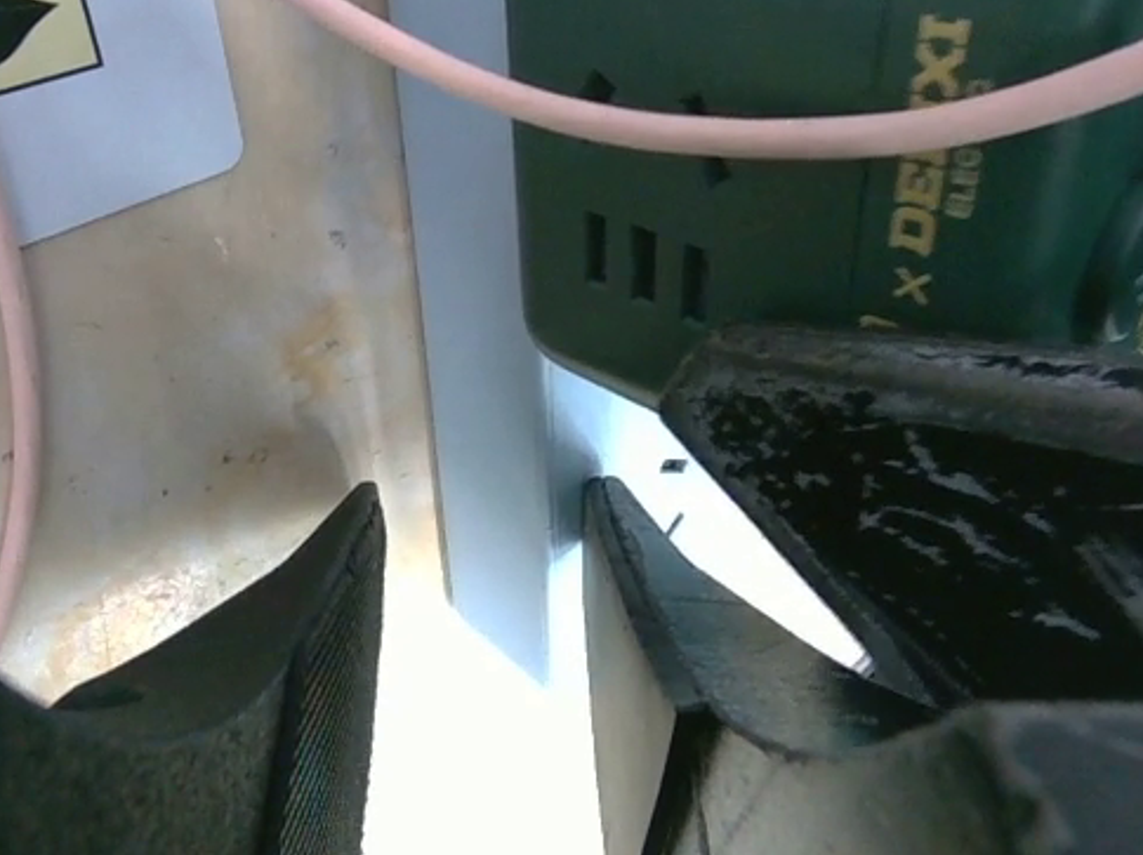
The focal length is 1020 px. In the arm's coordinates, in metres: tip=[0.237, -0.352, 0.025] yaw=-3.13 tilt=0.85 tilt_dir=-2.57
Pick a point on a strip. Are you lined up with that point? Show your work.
Strip: at (470, 274)
Spot straight below the gripper: (485, 502)
Gap right in the image: about 0.000 m
Gap up in the image: about 0.035 m
Image right, in the arm's axes = (cos(yaw), sin(yaw)) = (cos(-3.13), sin(-3.13)) = (-1.000, -0.012)
Image up, in the arm's axes = (-sin(yaw), cos(yaw)) = (0.012, -1.000)
Move = gap right * image right + gap up * image up = 0.000 * (-1.000, -0.012) + 0.035 * (0.012, -1.000) = (0.000, -0.035) m
Goal = tip + move = (0.237, -0.352) + (0.000, -0.035) = (0.237, -0.387) m
Length of the move = sqrt(0.000^2 + (-0.035)^2) = 0.035 m
Lined up (within 0.02 m)? 0.035 >= 0.02, so no
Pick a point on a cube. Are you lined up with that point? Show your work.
Cube: at (835, 64)
Spot straight below the gripper: (485, 502)
Gap right in the image: about -0.010 m, ignoring height (the point only appears right of the landing spot because of the viewpoint)
Gap up in the image: about 0.070 m
Image right, in the arm's axes = (cos(yaw), sin(yaw)) = (cos(-3.13), sin(-3.13)) = (-1.000, -0.012)
Image up, in the arm's axes = (-sin(yaw), cos(yaw)) = (0.012, -1.000)
Move = gap right * image right + gap up * image up = -0.010 * (-1.000, -0.012) + 0.070 * (0.012, -1.000) = (0.011, -0.070) m
Goal = tip + move = (0.237, -0.352) + (0.011, -0.070) = (0.248, -0.422) m
Length of the move = sqrt(0.011^2 + (-0.070)^2) = 0.071 m
Lined up (within 0.02 m)? 0.071 >= 0.02, so no
